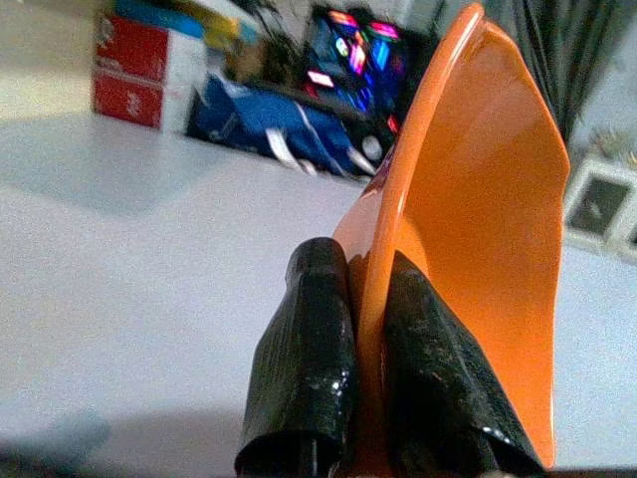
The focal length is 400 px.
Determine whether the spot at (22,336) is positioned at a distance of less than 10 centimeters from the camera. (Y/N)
N.
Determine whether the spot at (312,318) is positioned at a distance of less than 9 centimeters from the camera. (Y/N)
Y.
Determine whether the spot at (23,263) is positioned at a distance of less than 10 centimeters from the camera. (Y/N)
N.
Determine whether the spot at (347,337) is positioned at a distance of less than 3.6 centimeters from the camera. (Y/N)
N.
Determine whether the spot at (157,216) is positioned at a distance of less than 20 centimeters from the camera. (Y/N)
N.
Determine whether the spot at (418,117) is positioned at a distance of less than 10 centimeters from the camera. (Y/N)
Y.
